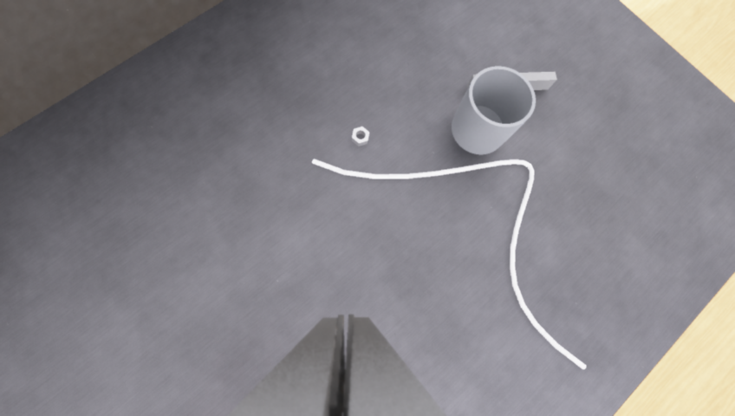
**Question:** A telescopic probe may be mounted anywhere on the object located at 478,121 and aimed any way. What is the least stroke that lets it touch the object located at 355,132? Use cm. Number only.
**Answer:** 9

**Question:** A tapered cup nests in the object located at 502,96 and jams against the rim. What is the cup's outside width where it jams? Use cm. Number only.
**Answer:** 6

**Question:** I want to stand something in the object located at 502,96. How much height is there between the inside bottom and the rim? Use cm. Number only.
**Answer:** 6

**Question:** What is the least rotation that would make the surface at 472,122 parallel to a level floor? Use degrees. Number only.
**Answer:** 89

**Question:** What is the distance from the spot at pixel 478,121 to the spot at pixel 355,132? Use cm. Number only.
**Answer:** 12

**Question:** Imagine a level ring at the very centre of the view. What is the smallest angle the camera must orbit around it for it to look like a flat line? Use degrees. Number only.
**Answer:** 74

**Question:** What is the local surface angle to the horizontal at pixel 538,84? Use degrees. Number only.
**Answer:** 89

